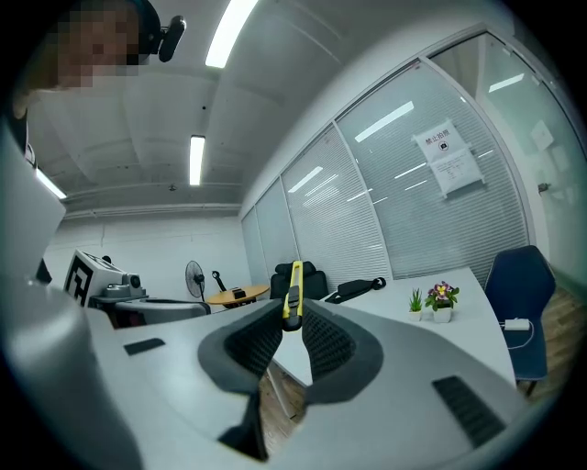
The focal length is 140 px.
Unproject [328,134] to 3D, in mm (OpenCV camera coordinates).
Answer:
(379, -1059, 1273)

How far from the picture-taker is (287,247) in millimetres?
2004

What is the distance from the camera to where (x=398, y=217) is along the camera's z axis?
2.883ft

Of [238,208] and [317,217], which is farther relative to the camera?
[238,208]

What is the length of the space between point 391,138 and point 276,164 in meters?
1.641

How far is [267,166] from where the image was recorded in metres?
2.281

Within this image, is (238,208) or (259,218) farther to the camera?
(238,208)

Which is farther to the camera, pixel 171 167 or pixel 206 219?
pixel 206 219

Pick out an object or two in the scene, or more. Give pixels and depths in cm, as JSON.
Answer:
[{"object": "knife", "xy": [293, 292], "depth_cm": 12.4}]

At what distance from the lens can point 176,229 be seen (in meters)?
2.821

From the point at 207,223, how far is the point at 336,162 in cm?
335.2

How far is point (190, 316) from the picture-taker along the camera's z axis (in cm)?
11.1

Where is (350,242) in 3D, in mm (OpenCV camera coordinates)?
(529, 86, 1218)

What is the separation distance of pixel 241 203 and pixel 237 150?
1.301 metres

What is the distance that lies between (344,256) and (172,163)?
12.443ft

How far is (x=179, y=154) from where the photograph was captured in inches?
85.69

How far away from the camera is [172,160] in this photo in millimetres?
2230

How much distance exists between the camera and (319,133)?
133.2 cm
